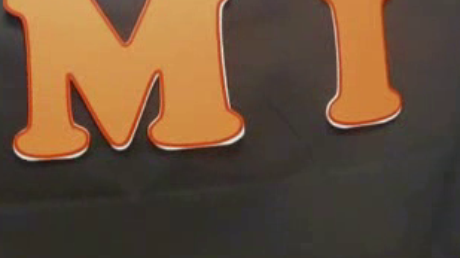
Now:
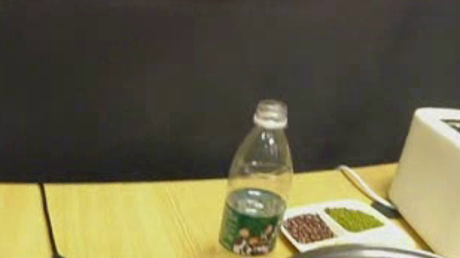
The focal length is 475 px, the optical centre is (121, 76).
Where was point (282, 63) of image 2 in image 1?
[344, 216]
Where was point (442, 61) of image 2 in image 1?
out of view
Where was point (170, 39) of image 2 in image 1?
[243, 214]
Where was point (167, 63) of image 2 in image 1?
[242, 234]
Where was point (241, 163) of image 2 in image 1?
out of view
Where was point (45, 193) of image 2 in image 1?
out of view
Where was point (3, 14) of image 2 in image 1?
[90, 209]
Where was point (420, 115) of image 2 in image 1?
out of view
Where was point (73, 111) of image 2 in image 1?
out of view
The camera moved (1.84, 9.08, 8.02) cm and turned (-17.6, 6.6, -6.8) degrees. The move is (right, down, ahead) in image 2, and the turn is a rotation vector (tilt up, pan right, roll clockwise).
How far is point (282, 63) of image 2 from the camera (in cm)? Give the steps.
Match in image 1: (344, 216)
Lens distortion: too large to triangulate
Depth ≈ 68.0 cm
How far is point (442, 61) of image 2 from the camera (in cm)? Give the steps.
Match in image 1: out of view, so can't triangulate
Depth ≈ 69.7 cm
